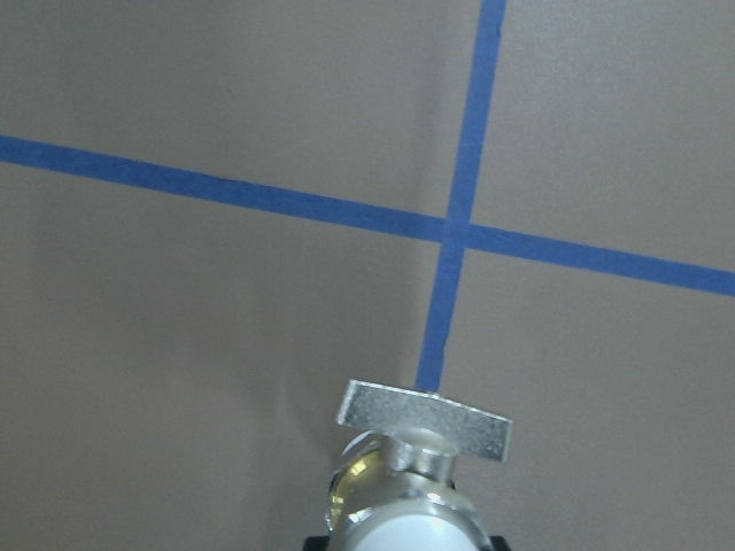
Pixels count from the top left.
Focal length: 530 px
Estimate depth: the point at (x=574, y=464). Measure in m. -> 0.22
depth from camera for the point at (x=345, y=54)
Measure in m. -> 0.21
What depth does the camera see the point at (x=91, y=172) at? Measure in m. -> 0.20
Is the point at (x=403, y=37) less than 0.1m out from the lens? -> No
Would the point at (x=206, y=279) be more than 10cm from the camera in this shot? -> Yes
